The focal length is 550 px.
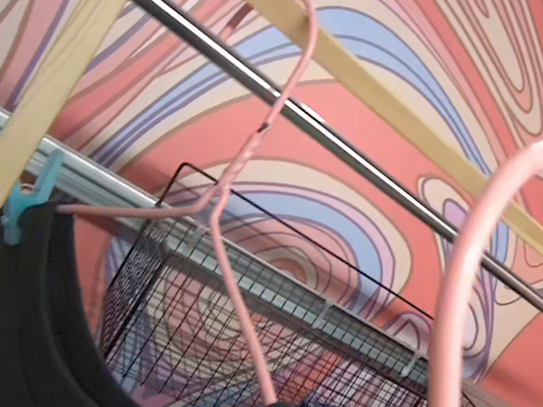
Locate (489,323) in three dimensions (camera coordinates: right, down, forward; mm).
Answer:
(297, 153, 701)

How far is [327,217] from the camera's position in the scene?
62.9 centimetres

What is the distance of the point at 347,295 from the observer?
2.115 ft

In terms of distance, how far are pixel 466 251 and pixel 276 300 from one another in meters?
0.510

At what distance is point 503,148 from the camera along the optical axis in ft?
2.189

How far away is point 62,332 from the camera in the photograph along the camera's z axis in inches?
11.80

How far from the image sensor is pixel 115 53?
22.03 inches

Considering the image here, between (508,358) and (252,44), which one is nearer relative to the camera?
(252,44)

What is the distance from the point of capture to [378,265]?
654 millimetres

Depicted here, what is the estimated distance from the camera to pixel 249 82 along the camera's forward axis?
26.9 centimetres

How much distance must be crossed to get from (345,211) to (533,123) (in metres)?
0.277

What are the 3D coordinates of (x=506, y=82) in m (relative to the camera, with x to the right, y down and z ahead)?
(0.293, -0.143, 0.658)

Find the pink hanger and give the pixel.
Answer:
(443, 401)

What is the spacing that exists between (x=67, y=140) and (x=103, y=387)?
0.330 m

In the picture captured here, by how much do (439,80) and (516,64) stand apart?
11.3cm

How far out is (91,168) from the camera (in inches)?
20.75

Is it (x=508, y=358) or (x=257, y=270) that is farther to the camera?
(x=508, y=358)
